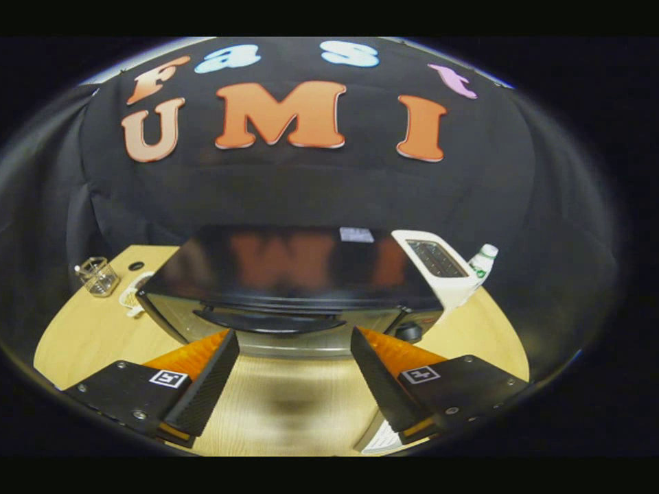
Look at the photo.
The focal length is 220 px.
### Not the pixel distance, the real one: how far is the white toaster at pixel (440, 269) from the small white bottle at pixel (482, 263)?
~128mm

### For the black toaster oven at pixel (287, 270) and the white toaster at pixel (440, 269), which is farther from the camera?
The white toaster is more distant.

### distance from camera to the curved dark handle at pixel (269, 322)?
I'd estimate 212mm.

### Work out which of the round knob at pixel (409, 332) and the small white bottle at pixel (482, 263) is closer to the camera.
It's the round knob.

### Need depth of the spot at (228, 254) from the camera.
Somewhere near 299mm.

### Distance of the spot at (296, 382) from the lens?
Approximately 299mm.

